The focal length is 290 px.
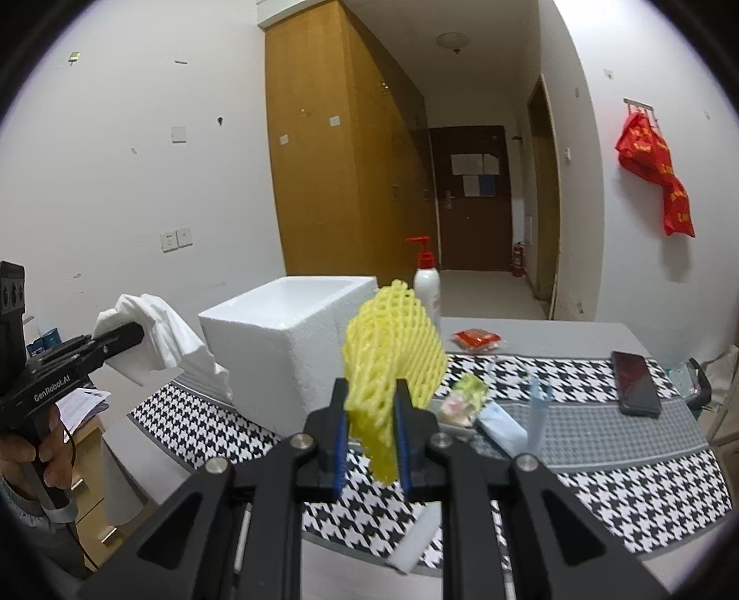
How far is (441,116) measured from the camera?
10.202ft

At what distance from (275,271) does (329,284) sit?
1.451 m

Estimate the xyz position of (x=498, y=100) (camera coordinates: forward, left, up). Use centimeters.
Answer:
(270.4, -172.5, 288.1)

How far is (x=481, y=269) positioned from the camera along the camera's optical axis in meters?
3.772

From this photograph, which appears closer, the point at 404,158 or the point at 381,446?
the point at 381,446

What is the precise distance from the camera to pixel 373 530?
202mm

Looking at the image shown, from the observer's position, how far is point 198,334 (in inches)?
47.75

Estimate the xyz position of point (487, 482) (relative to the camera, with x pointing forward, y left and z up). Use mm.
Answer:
(64, -33, -47)

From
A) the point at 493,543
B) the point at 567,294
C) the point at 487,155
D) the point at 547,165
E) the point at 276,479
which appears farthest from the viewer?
the point at 487,155

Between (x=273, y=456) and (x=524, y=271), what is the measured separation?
12.635 ft

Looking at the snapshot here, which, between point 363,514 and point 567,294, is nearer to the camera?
point 363,514

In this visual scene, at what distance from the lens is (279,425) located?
1.035ft

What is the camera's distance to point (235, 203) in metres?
1.352

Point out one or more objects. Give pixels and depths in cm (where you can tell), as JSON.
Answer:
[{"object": "towel", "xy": [157, 337], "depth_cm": 17.1}, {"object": "red packet", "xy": [476, 339], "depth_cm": 46.9}, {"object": "yellow foam net sleeve", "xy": [393, 356]}, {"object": "black phone", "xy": [635, 383]}, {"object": "light blue mask", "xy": [508, 427], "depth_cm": 27.6}, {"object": "houndstooth cloth", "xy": [601, 485]}]

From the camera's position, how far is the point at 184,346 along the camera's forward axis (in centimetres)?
17.4

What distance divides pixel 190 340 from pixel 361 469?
21.7 centimetres

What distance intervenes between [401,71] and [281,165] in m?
1.921

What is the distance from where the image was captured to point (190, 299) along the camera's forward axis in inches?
45.50
